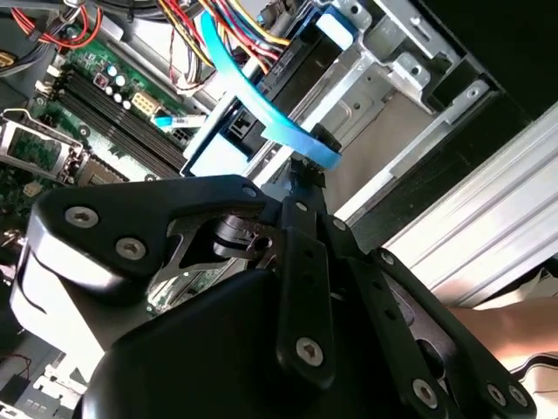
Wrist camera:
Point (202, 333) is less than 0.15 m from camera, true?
Yes.
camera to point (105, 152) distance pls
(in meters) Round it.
0.34 m.
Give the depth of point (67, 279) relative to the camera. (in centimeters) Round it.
7 cm.
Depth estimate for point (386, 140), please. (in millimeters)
235 mm.
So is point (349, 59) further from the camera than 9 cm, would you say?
Yes.
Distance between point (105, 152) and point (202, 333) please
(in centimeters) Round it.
33 cm.
